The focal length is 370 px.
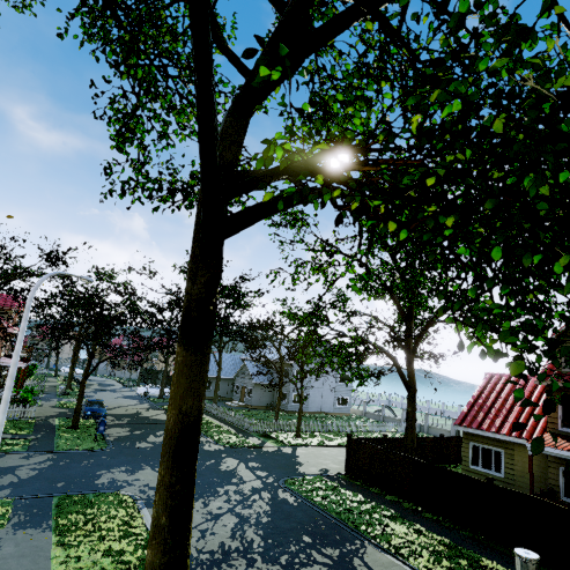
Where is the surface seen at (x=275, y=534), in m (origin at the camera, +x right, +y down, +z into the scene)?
(-0.32, 8.86, 12.80)

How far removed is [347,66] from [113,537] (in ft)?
50.4

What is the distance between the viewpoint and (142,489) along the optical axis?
1589 centimetres

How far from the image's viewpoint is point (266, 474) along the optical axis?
19.8 metres

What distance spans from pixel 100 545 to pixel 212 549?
331 cm

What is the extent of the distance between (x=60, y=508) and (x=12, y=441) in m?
10.7

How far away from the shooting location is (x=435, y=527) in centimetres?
1451

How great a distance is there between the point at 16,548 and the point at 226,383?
4350 centimetres

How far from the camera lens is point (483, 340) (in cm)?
559

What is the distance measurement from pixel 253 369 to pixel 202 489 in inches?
1264

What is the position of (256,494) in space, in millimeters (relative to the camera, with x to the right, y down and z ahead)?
(-1308, 9621, 16662)

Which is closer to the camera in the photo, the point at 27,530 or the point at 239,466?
the point at 27,530

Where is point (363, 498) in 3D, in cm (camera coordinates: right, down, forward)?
(370, 1004, 1687)

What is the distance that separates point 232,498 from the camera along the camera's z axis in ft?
51.9

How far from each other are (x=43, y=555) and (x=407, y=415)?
59.3 ft

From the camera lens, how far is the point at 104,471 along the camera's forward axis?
701 inches

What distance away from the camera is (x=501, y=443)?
19524 millimetres

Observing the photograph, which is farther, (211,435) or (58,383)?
(58,383)

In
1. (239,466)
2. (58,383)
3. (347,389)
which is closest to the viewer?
(239,466)

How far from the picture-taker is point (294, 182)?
30.3ft

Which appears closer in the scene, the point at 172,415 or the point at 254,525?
the point at 172,415

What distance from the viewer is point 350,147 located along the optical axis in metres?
6.63

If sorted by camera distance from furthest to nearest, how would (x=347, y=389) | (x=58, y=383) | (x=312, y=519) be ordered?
(x=58, y=383)
(x=347, y=389)
(x=312, y=519)
